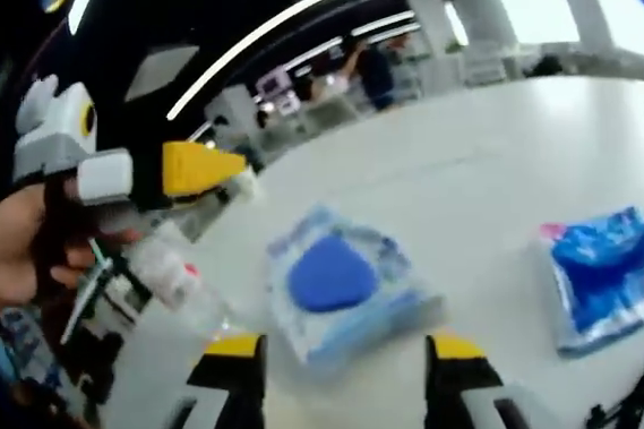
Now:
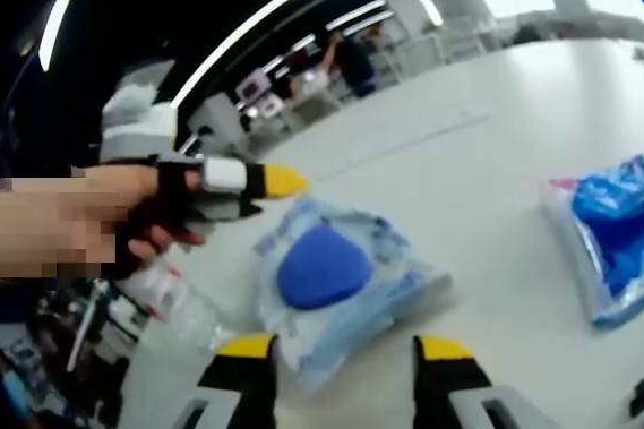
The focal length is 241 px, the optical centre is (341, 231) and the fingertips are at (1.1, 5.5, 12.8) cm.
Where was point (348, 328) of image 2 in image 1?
[351, 333]
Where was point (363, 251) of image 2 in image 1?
[371, 266]
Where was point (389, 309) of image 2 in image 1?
[389, 321]
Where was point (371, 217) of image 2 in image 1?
[381, 237]
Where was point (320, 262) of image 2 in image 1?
[330, 270]
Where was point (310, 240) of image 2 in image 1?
[322, 249]
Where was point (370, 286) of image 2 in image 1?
[374, 299]
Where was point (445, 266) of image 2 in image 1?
[441, 288]
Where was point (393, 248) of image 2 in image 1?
[397, 267]
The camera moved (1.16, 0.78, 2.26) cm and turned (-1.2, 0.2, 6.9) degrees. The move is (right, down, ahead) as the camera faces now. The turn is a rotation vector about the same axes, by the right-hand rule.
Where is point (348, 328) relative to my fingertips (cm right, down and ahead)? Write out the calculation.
In image 1: (351, 333)
Lens distortion: too large to triangulate
Depth by eye ≈ 13.8 cm
Right of the camera ≈ 0.4 cm
Down from the camera ≈ 5.9 cm
From the fingertips = (right, down, depth) − fingertips = (0.4, 5.9, 13.8) − (1.1, 5.5, 12.8) = (-0.7, 0.4, 1.0) cm
Is that point where the fingertips would close? maybe
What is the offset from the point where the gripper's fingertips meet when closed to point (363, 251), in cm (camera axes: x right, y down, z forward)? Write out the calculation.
In image 1: (371, 266)
Lens distortion: small
With the camera's turn undone = (371, 266) rotated by (1.2, -0.2, -6.9) degrees = (374, 257)
Disparity in x = 374 − 363 = 11 px
Pixels from centre = 374 − 341 = 33 px
Depth = (focal length × move right − pixels from centre × move ahead) ÷ disparity = (241 × 1.16 − 33 × 2.26) ÷ 11 = (279.56 − 74.58) ÷ 11 = 204.98 ÷ 11 = 18.6 cm
Right of the camera = (x − centre x) × depth ÷ focal length = (363 − 341) × 18.6 ÷ 241 = 1.7 cm
Down from the camera = (y − centre y) × depth ÷ focal length = (251 − 231) × 18.6 ÷ 241 = 1.5 cm
From the fingertips = (right, down, depth) − fingertips = (1.7, 1.5, 18.6) − (1.1, 5.5, 12.8) = (0.6, -4.0, 5.8) cm
Is that point where the fingertips would close? no
